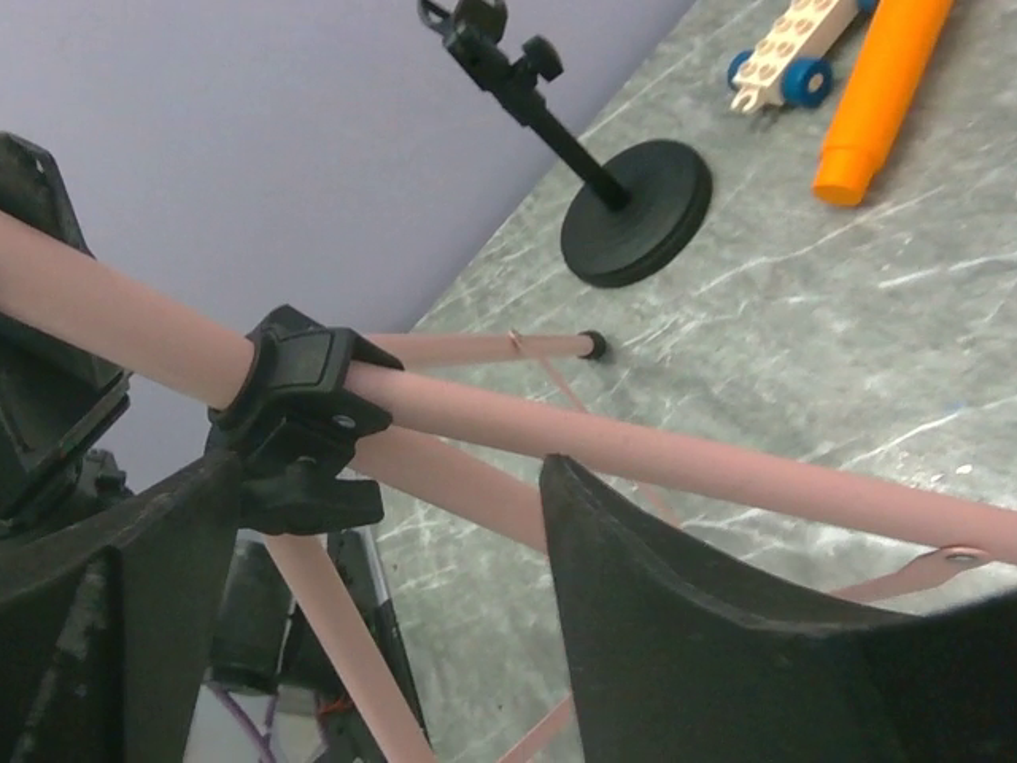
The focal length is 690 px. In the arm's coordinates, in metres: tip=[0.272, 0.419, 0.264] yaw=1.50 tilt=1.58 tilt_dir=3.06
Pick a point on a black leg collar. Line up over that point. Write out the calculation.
Black leg collar: pixel (302, 398)
Going straight down, the gripper lands at: (853, 699)
Offset right in the image: about -0.009 m
Offset up in the image: about 0.013 m
Image right, in the arm's axes = (cos(yaw), sin(yaw)) = (cos(1.50), sin(1.50)) = (0.071, 0.997)
Image up, in the arm's axes = (-sin(yaw), cos(yaw)) = (-0.997, 0.071)
Move = offset right * image right + offset up * image up = -0.009 * (0.071, 0.997) + 0.013 * (-0.997, 0.071) = (-0.014, -0.008) m
New position = tip + move = (0.272, 0.419) + (-0.014, -0.008) = (0.258, 0.411) m
Length of the move = sqrt((-0.014)^2 + (-0.008)^2) = 0.016 m
Lined up already (within 0.02 m)? 0.016 < 0.02, so yes
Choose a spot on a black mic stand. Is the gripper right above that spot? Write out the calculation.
Black mic stand: pixel (636, 191)
Going straight down, the gripper lands at: (853, 699)
Offset right in the image: about -0.004 m
Offset up in the image: about 0.328 m
Image right, in the arm's axes = (cos(yaw), sin(yaw)) = (cos(1.50), sin(1.50)) = (0.071, 0.997)
Image up, in the arm's axes = (-sin(yaw), cos(yaw)) = (-0.997, 0.071)
Move = offset right * image right + offset up * image up = -0.004 * (0.071, 0.997) + 0.328 * (-0.997, 0.071) = (-0.327, 0.019) m
New position = tip + move = (0.272, 0.419) + (-0.327, 0.019) = (-0.055, 0.438) m
Length of the move = sqrt((-0.327)^2 + 0.019^2) = 0.328 m
Lined up (within 0.02 m)? 0.328 >= 0.02, so no
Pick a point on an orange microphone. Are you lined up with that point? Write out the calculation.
Orange microphone: pixel (882, 96)
Going straight down, the gripper lands at: (853, 699)
Offset right in the image: about 0.133 m
Offset up in the image: about 0.260 m
Image right, in the arm's axes = (cos(yaw), sin(yaw)) = (cos(1.50), sin(1.50)) = (0.071, 0.997)
Image up, in the arm's axes = (-sin(yaw), cos(yaw)) = (-0.997, 0.071)
Move = offset right * image right + offset up * image up = 0.133 * (0.071, 0.997) + 0.260 * (-0.997, 0.071) = (-0.250, 0.151) m
New position = tip + move = (0.272, 0.419) + (-0.250, 0.151) = (0.022, 0.570) m
Length of the move = sqrt((-0.250)^2 + 0.151^2) = 0.292 m
Lined up (within 0.02 m)? 0.292 >= 0.02, so no
